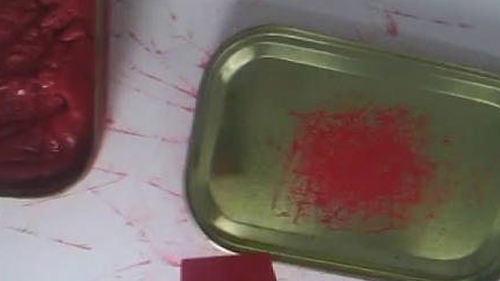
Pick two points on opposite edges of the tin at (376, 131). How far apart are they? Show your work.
Actual size ≈ 8.7 cm
Edges: (346, 275), (394, 53)
Size in the image = √((394 − 346)² + (275 − 53)²) = 227 px
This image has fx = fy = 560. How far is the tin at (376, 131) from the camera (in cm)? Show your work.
Depth = focal length × actual size / size in the image = 560 × 8.7 / 227 = 21.5 cm
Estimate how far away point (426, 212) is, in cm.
22.5
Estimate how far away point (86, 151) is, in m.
0.197
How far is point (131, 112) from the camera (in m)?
0.211
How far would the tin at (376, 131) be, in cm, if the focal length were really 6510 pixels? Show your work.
Depth = focal length × actual size / size in the image = 6510 × 8.7 / 227 = 249.5 cm
